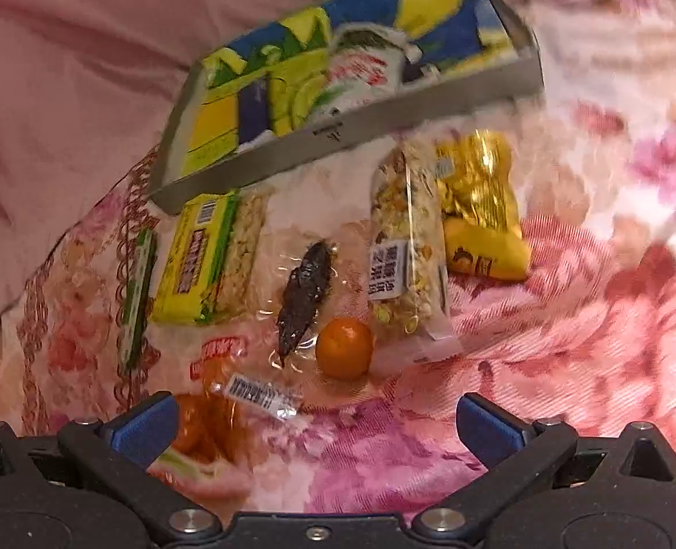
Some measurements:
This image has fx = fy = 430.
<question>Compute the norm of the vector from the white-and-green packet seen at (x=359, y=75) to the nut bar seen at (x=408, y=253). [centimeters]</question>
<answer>19.6 centimeters</answer>
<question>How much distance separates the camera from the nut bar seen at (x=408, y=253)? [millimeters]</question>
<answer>216 millimeters</answer>
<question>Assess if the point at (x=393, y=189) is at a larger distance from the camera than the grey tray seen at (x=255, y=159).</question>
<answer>no</answer>
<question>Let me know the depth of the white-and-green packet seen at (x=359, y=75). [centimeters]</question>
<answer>33.3 centimeters</answer>
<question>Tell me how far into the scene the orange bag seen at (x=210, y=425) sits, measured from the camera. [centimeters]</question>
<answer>24.7 centimeters</answer>
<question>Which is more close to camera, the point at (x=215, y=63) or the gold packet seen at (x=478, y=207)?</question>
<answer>the gold packet seen at (x=478, y=207)</answer>
